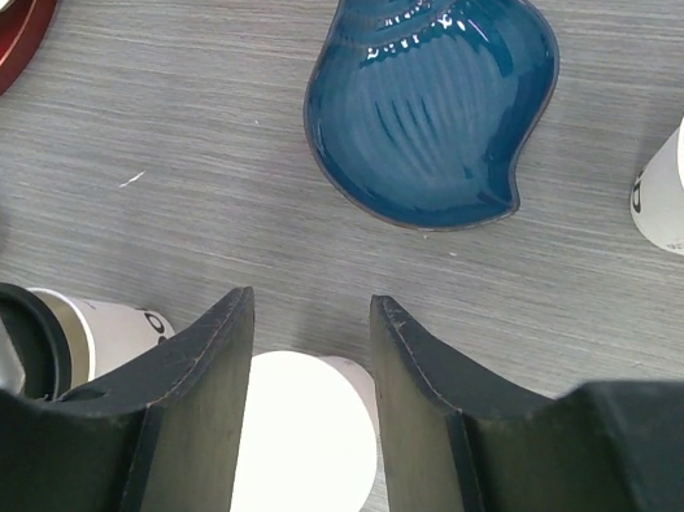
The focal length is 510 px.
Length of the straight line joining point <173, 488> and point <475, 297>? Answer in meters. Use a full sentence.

The straight-line distance between point <173, 488> and point <475, 297> is 0.286 meters.

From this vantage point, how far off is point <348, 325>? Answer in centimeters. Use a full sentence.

From where the picture was taken, point <348, 325> is about 35.0 centimeters away.

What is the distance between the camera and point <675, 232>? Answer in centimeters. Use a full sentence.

Relative to the camera, point <675, 232> sits at a depth of 26.1 centimeters.

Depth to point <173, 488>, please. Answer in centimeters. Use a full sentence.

The distance from the camera to point <173, 488> is 7.0 centimeters.

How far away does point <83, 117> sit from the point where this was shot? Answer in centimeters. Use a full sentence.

In this image, the depth of point <83, 117> is roughly 41.6 centimeters.

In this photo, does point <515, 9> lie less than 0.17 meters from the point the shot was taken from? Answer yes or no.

no

